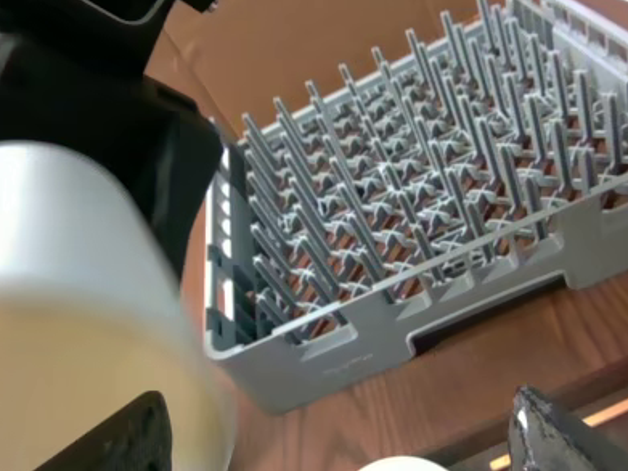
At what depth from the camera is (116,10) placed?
0.16 meters

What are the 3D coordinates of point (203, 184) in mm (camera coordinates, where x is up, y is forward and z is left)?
(17, 173, 36)

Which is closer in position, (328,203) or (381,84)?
(328,203)

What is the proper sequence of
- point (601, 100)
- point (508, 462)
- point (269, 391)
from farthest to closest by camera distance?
point (601, 100)
point (269, 391)
point (508, 462)

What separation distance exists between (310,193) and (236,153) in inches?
5.24

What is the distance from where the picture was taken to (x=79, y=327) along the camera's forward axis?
94 millimetres

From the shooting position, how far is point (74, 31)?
0.518 feet

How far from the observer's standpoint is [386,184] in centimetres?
65.1

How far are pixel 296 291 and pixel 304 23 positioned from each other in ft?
1.45

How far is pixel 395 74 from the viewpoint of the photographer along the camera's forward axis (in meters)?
0.79

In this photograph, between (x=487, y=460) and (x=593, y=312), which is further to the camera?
(x=593, y=312)

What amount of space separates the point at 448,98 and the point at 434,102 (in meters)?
0.04

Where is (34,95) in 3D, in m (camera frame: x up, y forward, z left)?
(0.041, 0.156, 0.082)

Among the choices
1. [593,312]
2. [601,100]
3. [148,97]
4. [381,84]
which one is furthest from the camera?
[381,84]

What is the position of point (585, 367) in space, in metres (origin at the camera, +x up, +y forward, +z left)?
(-0.106, 0.408, -0.218)

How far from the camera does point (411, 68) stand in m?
0.78

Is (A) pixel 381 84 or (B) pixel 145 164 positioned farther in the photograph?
(A) pixel 381 84

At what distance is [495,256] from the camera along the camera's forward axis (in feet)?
1.42

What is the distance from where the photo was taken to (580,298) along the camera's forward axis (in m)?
0.45

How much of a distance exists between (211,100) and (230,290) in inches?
16.31

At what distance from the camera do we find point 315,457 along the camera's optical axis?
46.4 centimetres

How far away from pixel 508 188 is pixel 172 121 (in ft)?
1.44

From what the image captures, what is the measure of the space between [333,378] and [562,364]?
0.658 ft
